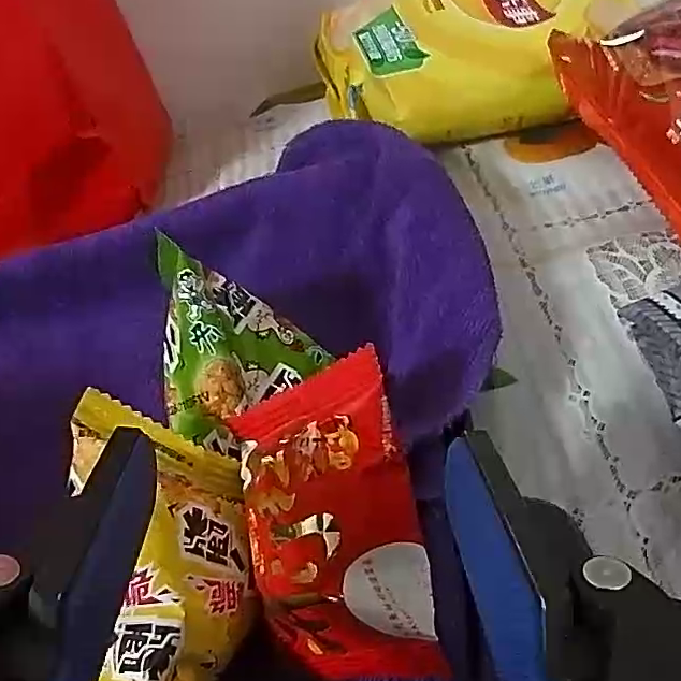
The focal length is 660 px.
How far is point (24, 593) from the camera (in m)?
0.070
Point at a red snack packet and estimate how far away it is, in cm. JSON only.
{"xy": [332, 520], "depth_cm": 12.8}
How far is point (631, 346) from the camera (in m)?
0.192
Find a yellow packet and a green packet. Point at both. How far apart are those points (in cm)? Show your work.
Yellow packet: at (189, 607), depth ≈ 12.8 cm
Green packet: at (231, 350), depth ≈ 18.0 cm
Offset across the image ≈ 5.1 cm
Depth offset = 18.0 - 12.8 = 5.2 cm
Straight-line distance = √(offset across the image² + depth offset²) = √(5.1² + 5.2²) = 7.3 cm
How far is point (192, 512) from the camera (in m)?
0.147
